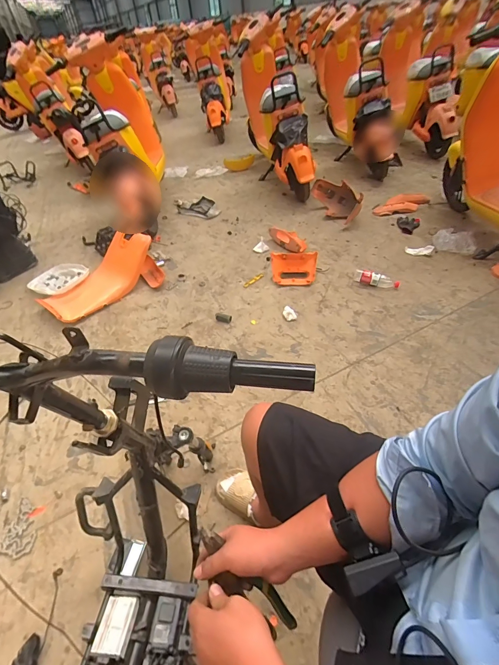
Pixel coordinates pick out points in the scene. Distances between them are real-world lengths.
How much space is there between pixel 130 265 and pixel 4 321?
2.180 ft

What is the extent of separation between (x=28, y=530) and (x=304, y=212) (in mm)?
2285

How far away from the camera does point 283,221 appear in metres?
2.24

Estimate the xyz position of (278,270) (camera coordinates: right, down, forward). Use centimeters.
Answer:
(15.5, -33.4, 177.4)

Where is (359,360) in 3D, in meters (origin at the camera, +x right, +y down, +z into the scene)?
(0.453, 0.116, 1.368)

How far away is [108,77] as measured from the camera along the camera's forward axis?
2181 mm

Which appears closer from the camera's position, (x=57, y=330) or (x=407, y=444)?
(x=407, y=444)

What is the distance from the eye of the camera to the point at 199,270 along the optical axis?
6.278 ft

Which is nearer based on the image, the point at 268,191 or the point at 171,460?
the point at 171,460

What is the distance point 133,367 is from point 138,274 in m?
1.71

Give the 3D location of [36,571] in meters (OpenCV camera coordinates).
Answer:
(-0.584, 0.655, 0.909)

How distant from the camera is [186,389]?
0.27 m

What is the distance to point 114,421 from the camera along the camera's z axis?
0.55 metres

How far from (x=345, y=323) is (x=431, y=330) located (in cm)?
36.4

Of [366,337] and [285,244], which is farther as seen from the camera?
[285,244]

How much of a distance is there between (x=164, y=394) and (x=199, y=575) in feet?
1.15

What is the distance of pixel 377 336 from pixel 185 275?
1079 mm

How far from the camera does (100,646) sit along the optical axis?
702 millimetres

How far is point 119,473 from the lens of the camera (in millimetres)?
1084

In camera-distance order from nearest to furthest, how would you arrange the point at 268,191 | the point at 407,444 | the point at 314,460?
the point at 407,444 → the point at 314,460 → the point at 268,191

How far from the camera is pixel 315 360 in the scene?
1.37 metres

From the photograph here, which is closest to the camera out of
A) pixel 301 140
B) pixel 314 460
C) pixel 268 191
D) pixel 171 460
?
pixel 314 460

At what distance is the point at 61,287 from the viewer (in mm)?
1759
